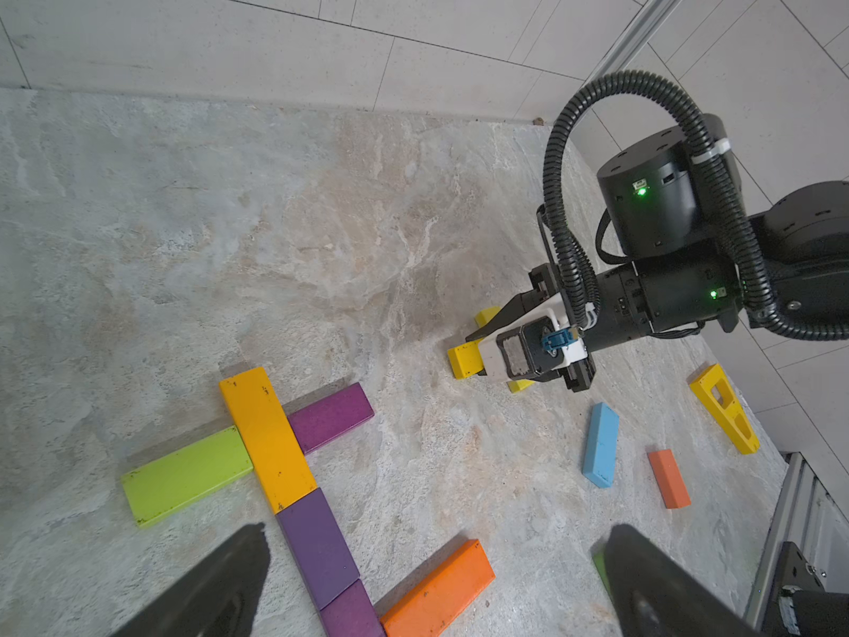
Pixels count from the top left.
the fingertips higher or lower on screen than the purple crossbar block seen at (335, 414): lower
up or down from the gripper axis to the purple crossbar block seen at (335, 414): down
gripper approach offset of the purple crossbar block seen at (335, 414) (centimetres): 15
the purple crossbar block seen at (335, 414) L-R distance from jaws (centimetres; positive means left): 8
